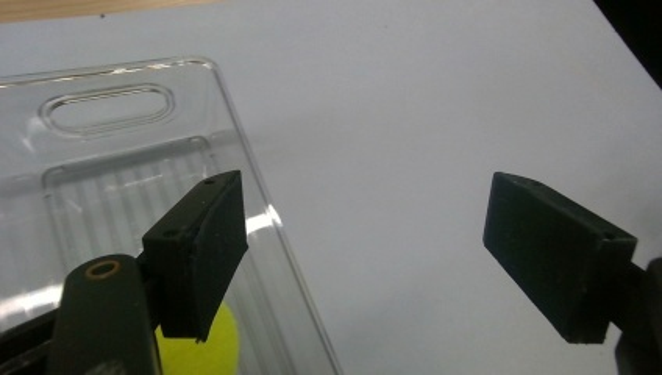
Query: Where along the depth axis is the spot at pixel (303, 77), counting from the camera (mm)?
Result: Depth: 274 mm.
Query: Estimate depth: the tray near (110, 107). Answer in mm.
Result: 199 mm or so.
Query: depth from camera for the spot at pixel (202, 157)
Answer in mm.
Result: About 227 mm.
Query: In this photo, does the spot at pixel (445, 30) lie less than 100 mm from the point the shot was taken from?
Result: No
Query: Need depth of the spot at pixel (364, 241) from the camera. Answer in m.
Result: I'd say 0.240 m.
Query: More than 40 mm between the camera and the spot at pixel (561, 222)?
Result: Yes
